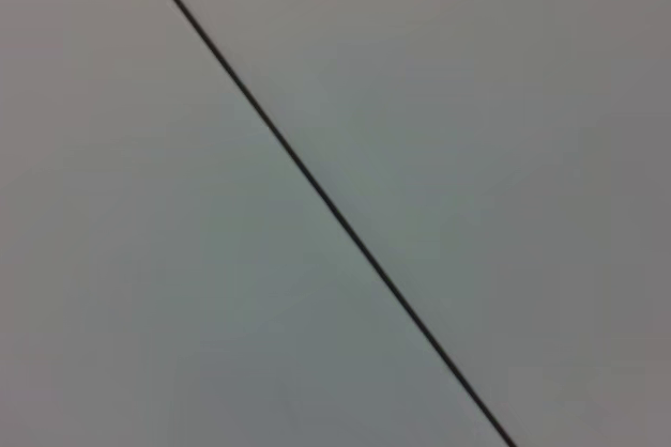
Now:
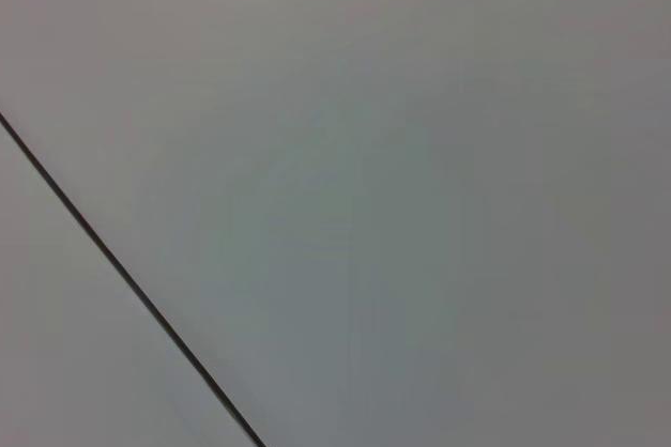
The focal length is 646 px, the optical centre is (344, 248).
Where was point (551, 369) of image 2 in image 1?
[663, 208]
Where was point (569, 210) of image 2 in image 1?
out of view
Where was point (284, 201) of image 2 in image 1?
[405, 38]
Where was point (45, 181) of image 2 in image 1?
[182, 16]
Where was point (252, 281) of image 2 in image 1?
[371, 117]
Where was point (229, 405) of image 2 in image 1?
[348, 229]
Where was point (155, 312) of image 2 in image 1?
[283, 143]
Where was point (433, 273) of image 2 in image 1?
[551, 112]
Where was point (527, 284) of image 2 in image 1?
[647, 125]
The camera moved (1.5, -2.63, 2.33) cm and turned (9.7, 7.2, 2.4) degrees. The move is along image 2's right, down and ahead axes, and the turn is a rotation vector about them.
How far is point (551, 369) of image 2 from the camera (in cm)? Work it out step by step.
Same point in image 1: (663, 208)
Lens distortion: small
Without the rotation = (663, 208) rotated by (-9.7, -7.2, -2.4) degrees = (568, 306)
Parallax in y = 306 - 369 = -63 px
Pixels from centre = 306 - 248 = 58 px
Depth = (focal length * move down - pixels from centre * move ahead) / parallax = (646 * (-2.63) - 58 * 2.33) / (-63) = (-1698.98 - 135.14) / (-63) = -1834.12 / (-63) = 29.1 cm
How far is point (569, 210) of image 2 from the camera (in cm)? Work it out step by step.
Same point in image 1: out of view, so can't triangulate
Estimated depth ~ 30.9 cm
